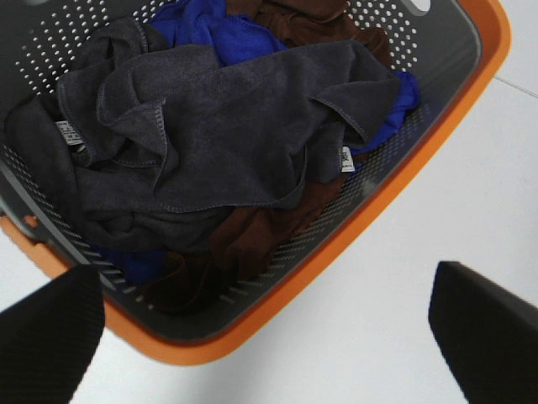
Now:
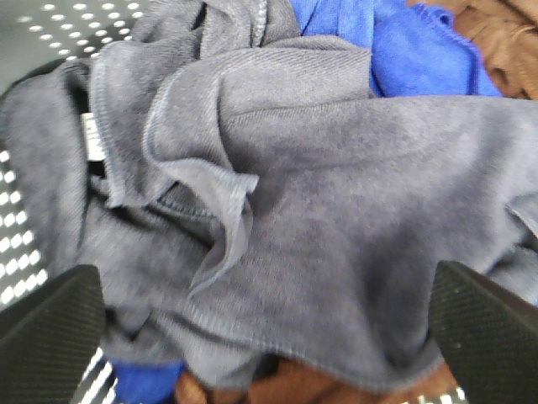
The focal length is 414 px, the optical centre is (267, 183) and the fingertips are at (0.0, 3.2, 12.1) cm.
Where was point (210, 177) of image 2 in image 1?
[141, 112]
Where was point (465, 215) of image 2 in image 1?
[293, 112]
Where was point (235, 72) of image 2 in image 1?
[139, 67]
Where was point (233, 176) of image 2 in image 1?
[152, 102]
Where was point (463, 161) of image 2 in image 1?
[282, 86]
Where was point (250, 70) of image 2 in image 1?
[146, 65]
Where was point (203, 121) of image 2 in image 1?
[128, 97]
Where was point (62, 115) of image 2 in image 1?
[45, 120]
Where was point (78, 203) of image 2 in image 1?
[69, 165]
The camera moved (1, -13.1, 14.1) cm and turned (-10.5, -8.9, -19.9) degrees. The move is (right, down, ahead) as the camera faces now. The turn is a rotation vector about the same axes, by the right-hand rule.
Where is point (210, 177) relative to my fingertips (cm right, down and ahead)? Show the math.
Same point in image 1: (141, 112)
Lens distortion: small
With the camera's turn undone = (141, 112) rotated by (10.5, 8.9, 19.9) degrees = (248, 6)
Parallax in y = 6 - 177 = -171 px
Pixels from centre = 6 - 183 = -177 px
Depth = (focal length · move down - pixels from centre · move ahead) / parallax = (414 · (-13.1) - (-177) · 14.1) / (-171) = (-5423.4 - (-2495.7)) / (-171) = -2927.7 / (-171) = 17.1 cm
Right of the camera = (x - centre x) · depth / focal length = (210 - 267) · 17.1 / 414 = -2.4 cm
Down from the camera = (y - centre y) · depth / focal length = (177 - 183) · 17.1 / 414 = -0.2 cm
Offset = (right, down, depth) - fingertips = (-2.4, -0.2, 17.1) - (0.0, 3.2, 12.1) = (-2.4, -3.4, 5.0) cm
Is that point where the fingertips would close? no
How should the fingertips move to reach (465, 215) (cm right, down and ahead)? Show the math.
Same point in image 1: (293, 112)
Lens distortion: small
With the camera's turn undone = (293, 112) rotated by (10.5, 8.9, 19.9) degrees = (399, 55)
Parallax in y = 55 - 215 = -160 px
Pixels from centre = 55 - 183 = -128 px
Depth = (focal length · move down - pixels from centre · move ahead) / parallax = (414 · (-13.1) - (-128) · 14.1) / (-160) = (-5423.4 - (-1804.8)) / (-160) = -3618.6 / (-160) = 22.6 cm
Right of the camera = (x - centre x) · depth / focal length = (465 - 267) · 22.6 / 414 = 10.8 cm
Down from the camera = (y - centre y) · depth / focal length = (215 - 183) · 22.6 / 414 = 1.7 cm
Offset = (right, down, depth) - fingertips = (10.8, 1.7, 22.6) - (0.0, 3.2, 12.1) = (10.8, -1.5, 10.5) cm
Is that point where the fingertips would close? no
